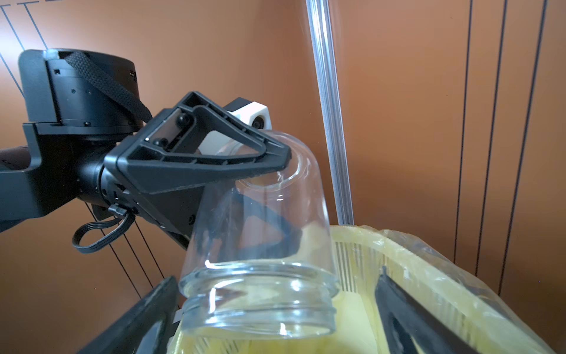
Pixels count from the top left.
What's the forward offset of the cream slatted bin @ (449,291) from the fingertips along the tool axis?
0.050 m
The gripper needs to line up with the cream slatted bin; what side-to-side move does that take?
right by 0.149 m
